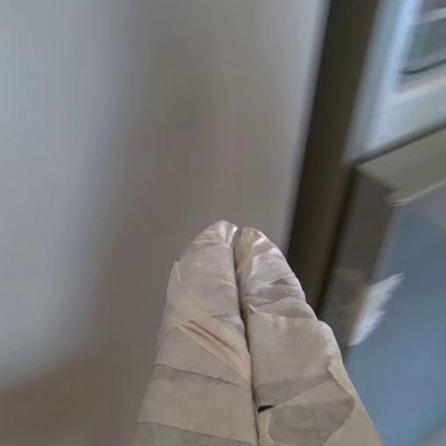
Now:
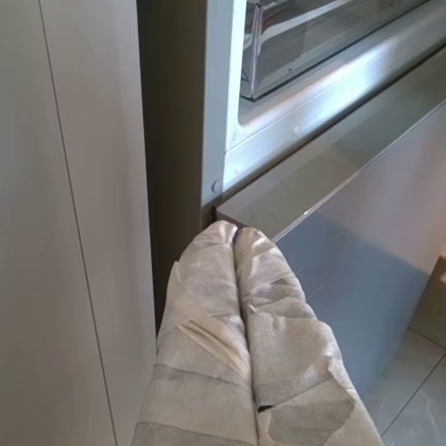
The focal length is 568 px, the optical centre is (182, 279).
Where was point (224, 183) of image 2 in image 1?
[366, 146]
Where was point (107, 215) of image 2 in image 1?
[265, 152]
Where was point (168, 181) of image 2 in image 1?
[319, 135]
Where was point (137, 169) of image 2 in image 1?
[297, 117]
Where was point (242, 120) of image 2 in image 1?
[395, 89]
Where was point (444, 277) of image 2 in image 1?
out of view
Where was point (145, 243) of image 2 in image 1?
[289, 188]
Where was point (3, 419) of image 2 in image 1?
[147, 314]
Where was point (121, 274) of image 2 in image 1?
[264, 211]
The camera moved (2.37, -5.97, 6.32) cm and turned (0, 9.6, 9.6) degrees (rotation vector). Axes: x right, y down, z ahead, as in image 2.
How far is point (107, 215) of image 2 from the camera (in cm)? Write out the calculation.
Same point in image 1: (265, 152)
Lens distortion: small
Corrected for the turn = (265, 152) rotated by (0, -9.6, -9.6) degrees = (148, 149)
Disparity in y = 149 − 215 = -66 px
Pixels from centre = 149 − 279 = -130 px
Depth = (focal length × move down − pixels from centre × move ahead) ÷ disparity = (568 × (-5.97) − (-130) × 6.32) ÷ (-66) = (-3390.96 − (-821.6)) ÷ (-66) = -2569.36 ÷ (-66) = 38.9 cm
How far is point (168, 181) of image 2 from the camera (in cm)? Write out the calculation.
Same point in image 1: (319, 135)
Lens distortion: small
Corrected for the turn = (319, 135) rotated by (0, -9.6, -9.6) degrees = (197, 126)
Disparity in y = 126 − 181 = -55 px
Pixels from centre = 126 − 279 = -153 px
Depth = (focal length × move down − pixels from centre × move ahead) ÷ disparity = (568 × (-5.97) − (-153) × 6.32) ÷ (-55) = (-3390.96 − (-966.96)) ÷ (-55) = -2424 ÷ (-55) = 44.1 cm
